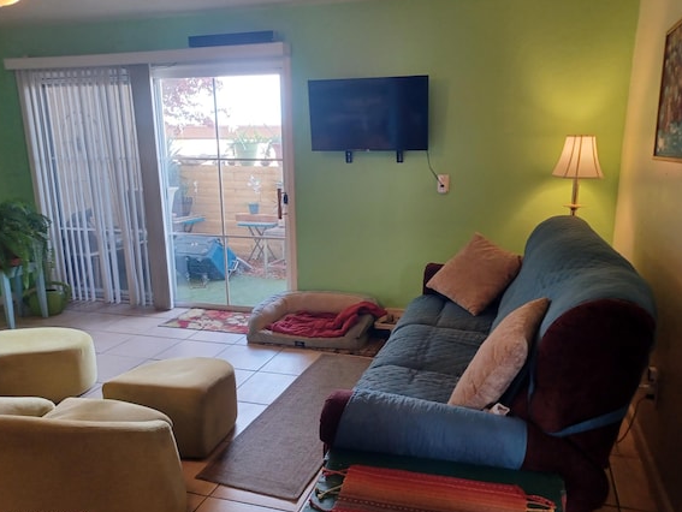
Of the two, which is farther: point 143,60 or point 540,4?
point 143,60

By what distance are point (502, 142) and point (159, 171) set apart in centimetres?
277

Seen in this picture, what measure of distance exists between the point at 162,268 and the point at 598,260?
145 inches

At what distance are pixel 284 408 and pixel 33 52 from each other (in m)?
3.92

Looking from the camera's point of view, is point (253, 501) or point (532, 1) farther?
point (532, 1)

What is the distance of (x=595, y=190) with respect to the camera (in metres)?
3.46

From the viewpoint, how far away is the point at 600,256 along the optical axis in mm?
1828

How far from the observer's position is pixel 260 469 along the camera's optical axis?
2301 mm

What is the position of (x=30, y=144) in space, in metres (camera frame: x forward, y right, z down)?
(4.67, -2.80, -1.00)

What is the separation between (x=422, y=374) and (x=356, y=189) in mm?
2044

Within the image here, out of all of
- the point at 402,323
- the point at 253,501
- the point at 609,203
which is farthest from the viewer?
the point at 609,203

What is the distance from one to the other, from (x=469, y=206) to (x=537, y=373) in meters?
2.39

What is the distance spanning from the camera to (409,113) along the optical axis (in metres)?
3.61

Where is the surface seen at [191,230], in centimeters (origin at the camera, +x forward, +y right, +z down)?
(449, -130, -23)

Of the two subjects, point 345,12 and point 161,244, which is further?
point 161,244

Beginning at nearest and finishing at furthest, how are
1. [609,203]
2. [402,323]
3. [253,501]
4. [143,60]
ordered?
[253,501] → [402,323] → [609,203] → [143,60]

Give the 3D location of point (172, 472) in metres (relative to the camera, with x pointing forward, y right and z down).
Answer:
(1.85, -0.61, 0.79)

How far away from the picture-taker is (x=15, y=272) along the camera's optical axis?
4.06 meters

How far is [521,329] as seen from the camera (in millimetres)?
1589

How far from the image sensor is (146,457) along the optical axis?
1.74 m

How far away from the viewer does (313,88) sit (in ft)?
12.5

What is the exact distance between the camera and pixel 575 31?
3.31 meters

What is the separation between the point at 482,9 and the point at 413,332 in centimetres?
227
